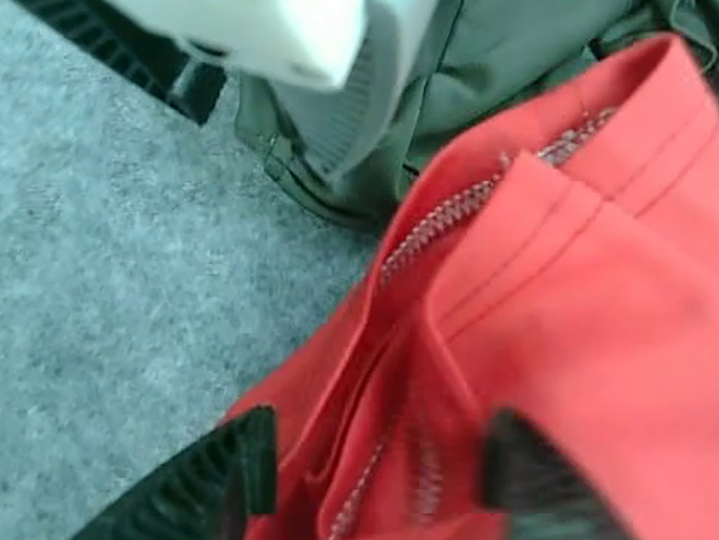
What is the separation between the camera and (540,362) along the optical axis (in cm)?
11.4

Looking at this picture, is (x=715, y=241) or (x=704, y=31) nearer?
(x=715, y=241)

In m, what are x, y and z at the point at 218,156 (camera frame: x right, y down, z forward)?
(-0.043, -0.035, 0.208)

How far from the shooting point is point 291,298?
0.191m

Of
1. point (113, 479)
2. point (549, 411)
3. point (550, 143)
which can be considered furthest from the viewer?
point (113, 479)

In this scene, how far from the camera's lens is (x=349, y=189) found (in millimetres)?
180

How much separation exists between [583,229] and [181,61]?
7.8 cm

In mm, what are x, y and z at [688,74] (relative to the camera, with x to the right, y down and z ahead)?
(63, -37, 130)

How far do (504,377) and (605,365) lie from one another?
0.68 inches

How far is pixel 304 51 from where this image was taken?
0.087 meters

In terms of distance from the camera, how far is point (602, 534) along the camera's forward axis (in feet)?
0.290

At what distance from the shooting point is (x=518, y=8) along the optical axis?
0.196 metres

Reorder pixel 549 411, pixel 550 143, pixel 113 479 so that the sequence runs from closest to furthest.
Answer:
pixel 549 411 < pixel 550 143 < pixel 113 479

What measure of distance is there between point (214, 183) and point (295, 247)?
0.109ft

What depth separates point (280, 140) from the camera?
18.6cm

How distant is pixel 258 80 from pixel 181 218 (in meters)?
0.048

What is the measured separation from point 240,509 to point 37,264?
0.123 metres

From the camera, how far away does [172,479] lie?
0.334 feet

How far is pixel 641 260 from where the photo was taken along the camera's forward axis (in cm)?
11.6

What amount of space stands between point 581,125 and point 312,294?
88mm

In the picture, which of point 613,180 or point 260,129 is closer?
point 613,180

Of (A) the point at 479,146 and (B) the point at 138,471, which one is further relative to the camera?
(B) the point at 138,471

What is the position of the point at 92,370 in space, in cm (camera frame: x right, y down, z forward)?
(-7.5, 2.8, 18.6)
